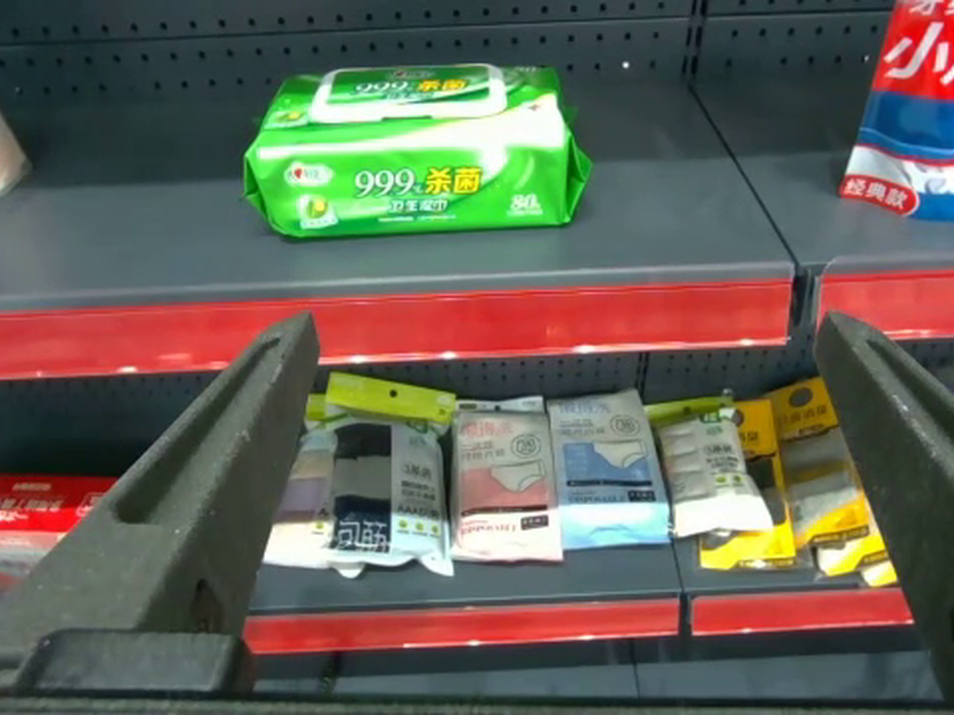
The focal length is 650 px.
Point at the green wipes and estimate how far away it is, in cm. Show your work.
Position in the image: (410, 153)
Endpoints: (242, 157), (576, 143)
Size in pixels = sqrt((576 - 242)^2 + (157 - 143)^2) = 334 px
Actual size ≈ 18.9 cm
Distance from the camera = focal length * actual size / size in pixels = 650 * 18.9 / 334 = 36.8 cm
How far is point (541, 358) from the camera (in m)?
0.801
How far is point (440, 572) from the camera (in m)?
0.702
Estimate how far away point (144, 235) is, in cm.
42.3
